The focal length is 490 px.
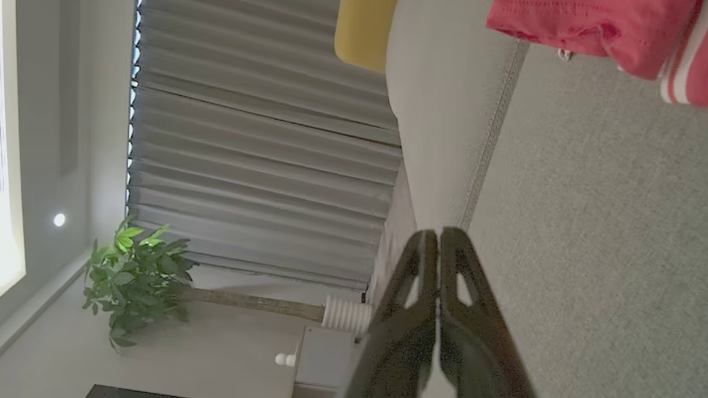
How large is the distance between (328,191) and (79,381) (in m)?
2.000

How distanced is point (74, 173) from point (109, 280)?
92.3 centimetres

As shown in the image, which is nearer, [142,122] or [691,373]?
[691,373]

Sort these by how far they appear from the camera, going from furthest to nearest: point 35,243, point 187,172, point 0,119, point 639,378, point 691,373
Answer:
point 187,172 → point 35,243 → point 0,119 → point 639,378 → point 691,373

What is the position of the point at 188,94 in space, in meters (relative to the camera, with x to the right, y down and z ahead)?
(-1.165, -0.748, 3.735)

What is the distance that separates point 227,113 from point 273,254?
1.216m

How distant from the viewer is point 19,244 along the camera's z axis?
3336 mm

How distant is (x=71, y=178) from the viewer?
3.774 m

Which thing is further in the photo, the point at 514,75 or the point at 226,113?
the point at 226,113

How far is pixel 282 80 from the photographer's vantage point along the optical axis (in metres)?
3.651

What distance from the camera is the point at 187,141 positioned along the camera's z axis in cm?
387.6

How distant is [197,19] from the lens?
351.9cm

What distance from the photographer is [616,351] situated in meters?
0.177

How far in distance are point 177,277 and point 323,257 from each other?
3.882 ft

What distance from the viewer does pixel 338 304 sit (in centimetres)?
360.3

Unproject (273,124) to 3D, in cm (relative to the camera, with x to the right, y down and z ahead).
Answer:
(-58.2, -55.6, 378.5)

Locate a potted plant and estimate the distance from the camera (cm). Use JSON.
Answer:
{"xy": [130, 279], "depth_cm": 331.6}

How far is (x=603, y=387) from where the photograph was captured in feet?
0.595
